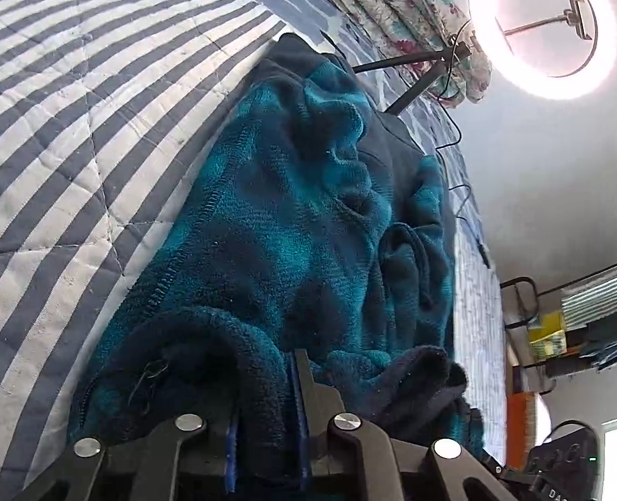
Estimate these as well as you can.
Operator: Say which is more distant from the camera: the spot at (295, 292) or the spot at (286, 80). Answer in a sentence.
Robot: Checking the spot at (295, 292) against the spot at (286, 80), the farther from the camera turns out to be the spot at (286, 80).
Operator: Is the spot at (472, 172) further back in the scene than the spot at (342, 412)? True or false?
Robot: true
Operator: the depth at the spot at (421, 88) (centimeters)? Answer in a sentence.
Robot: The camera sees the spot at (421, 88) at a depth of 43.4cm.
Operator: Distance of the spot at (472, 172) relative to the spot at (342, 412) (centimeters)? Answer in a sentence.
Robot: The direct distance between the spot at (342, 412) and the spot at (472, 172) works out to 181.2cm.
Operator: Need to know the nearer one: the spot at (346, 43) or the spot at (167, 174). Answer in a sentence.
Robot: Comparing the spot at (346, 43) and the spot at (167, 174), the smaller distance from the camera belongs to the spot at (167, 174).
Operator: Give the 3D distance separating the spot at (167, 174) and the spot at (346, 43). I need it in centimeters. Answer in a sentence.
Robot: Measured point to point, the spot at (167, 174) and the spot at (346, 43) are 62.1cm apart.
